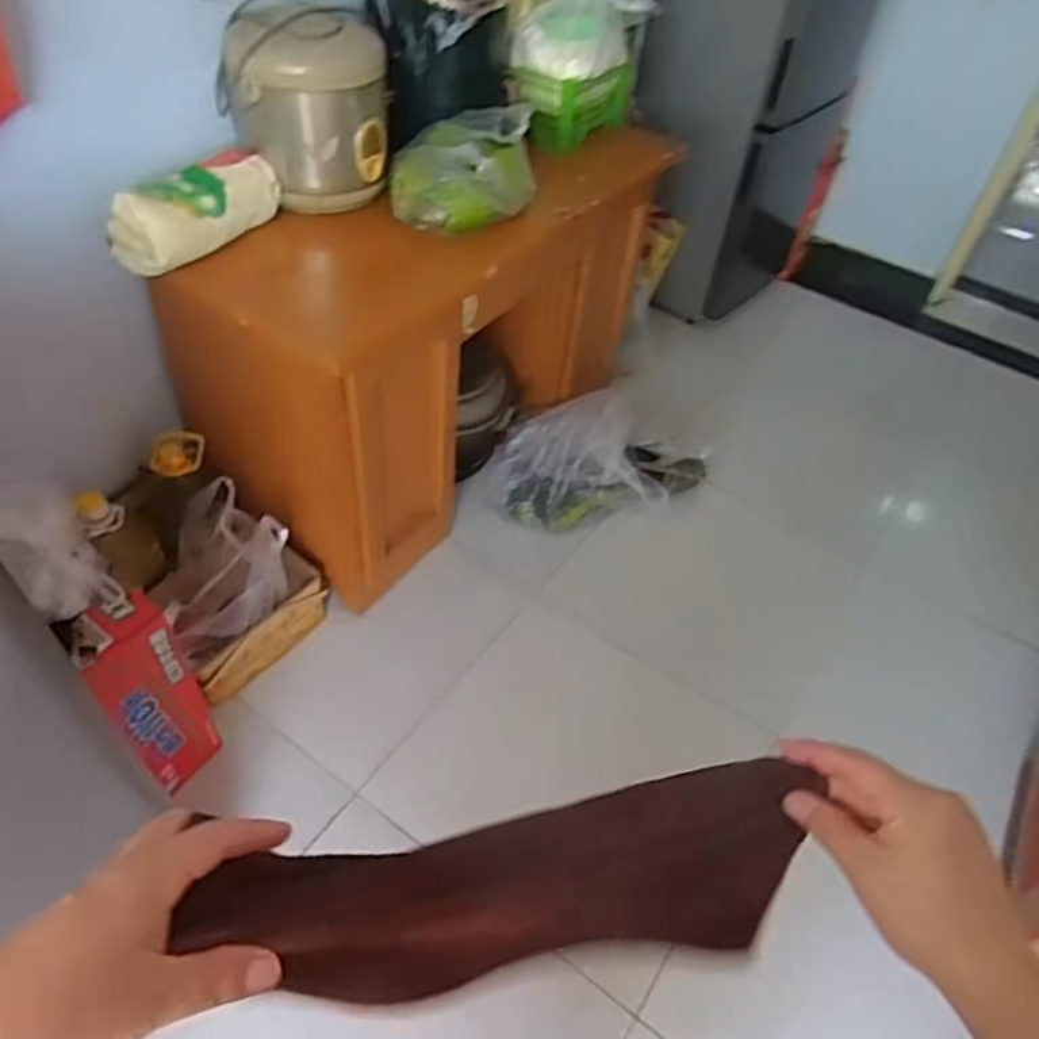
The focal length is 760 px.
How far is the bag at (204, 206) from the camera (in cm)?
123.3
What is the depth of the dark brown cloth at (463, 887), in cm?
42.8
